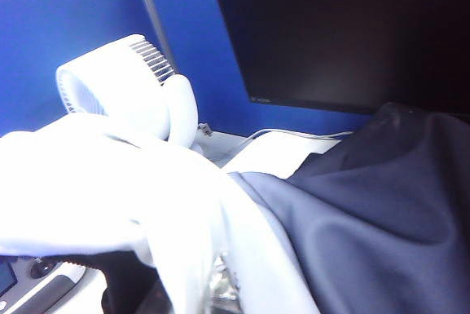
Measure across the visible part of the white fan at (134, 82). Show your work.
Real size ≈ 23.8 cm
Endpoints: (68, 62), (194, 100)
Size in pixels = sqrt((194 - 68)^2 + (100 - 62)^2) = 132 px
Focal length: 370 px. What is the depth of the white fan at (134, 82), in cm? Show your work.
Distance = focal length * real size / size in pixels = 370 * 23.8 / 132 = 66.7 cm
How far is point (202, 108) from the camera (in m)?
1.037
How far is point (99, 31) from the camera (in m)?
0.872
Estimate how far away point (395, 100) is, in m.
0.396
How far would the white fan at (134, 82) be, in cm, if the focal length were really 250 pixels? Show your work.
Distance = focal length * real size / size in pixels = 250 * 23.8 / 132 = 45.1 cm
